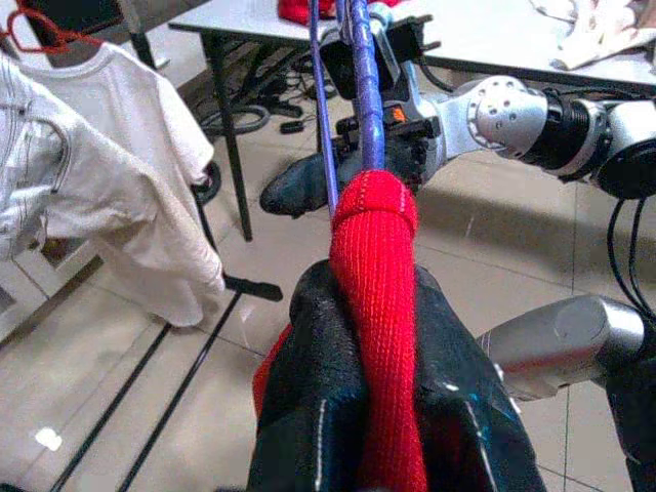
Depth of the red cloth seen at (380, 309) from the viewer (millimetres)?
62 mm

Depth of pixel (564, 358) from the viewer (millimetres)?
413 mm

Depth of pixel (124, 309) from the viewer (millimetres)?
1129 mm

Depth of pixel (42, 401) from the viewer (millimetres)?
974 mm

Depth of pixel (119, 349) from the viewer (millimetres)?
1052 mm

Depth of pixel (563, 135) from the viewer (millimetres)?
324 mm

